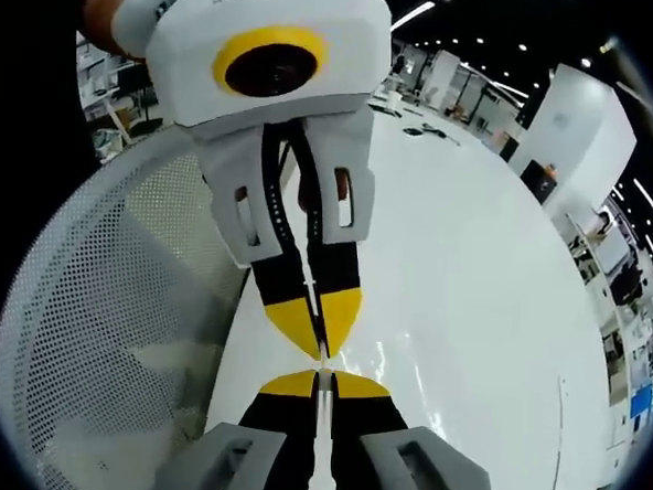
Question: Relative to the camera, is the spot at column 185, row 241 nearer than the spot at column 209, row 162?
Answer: no

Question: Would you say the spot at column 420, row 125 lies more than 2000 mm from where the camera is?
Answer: no

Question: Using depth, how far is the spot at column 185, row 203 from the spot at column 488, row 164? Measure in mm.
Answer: about 1184 mm

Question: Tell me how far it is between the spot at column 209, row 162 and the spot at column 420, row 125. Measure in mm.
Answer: about 1091 mm

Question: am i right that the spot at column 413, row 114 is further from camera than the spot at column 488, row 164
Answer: yes

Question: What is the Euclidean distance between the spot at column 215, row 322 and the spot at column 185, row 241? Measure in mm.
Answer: about 88 mm

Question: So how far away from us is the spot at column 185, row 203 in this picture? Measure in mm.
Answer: about 196 mm

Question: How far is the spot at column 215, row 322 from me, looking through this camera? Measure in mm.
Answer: about 208 mm

